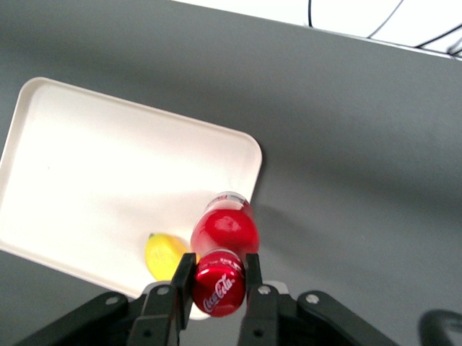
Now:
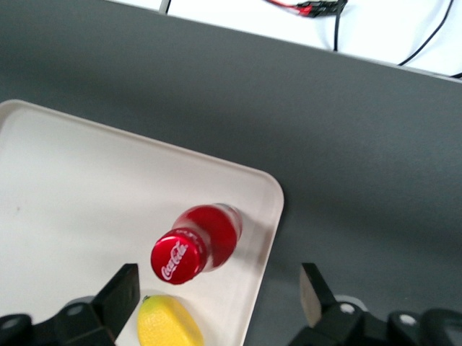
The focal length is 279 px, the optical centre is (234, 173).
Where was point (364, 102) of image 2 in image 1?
[334, 72]
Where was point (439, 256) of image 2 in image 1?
[393, 203]
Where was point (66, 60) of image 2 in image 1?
[79, 41]
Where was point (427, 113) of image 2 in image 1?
[389, 80]
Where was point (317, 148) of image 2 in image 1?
[291, 112]
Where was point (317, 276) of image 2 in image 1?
on the gripper
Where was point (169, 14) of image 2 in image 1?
out of view
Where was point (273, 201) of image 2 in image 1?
[254, 158]
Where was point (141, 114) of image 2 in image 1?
[143, 87]
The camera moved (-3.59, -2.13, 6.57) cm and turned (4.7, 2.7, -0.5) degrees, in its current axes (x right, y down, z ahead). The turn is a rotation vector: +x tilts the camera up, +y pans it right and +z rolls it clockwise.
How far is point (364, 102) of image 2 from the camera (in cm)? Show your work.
Match in image 1: (334, 72)
Lens distortion: small
With the camera's turn undone = (334, 72) rotated by (-4.7, -2.7, 0.5) degrees = (318, 99)
Disparity in x = 318 - 364 = -46 px
Pixels from centre = 318 - 234 = 84 px
Depth = (focal length · move right - pixels from centre · move ahead) / disparity = (279 · (-3.59) - 84 · 6.57) / (-46) = (-1001.61 - 551.88) / (-46) = -1553.49 / (-46) = 33.8 cm
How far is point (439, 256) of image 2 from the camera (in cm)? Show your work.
Match in image 1: (393, 203)
Lens distortion: small
With the camera's turn undone = (393, 203) rotated by (-4.7, -2.7, 0.5) degrees = (377, 227)
Disparity in x = 377 - 439 = -62 px
Pixels from centre = 377 - 234 = 143 px
Depth = (focal length · move right - pixels from centre · move ahead) / disparity = (279 · (-3.59) - 143 · 6.57) / (-62) = (-1001.61 - 939.51) / (-62) = -1941.12 / (-62) = 31.3 cm
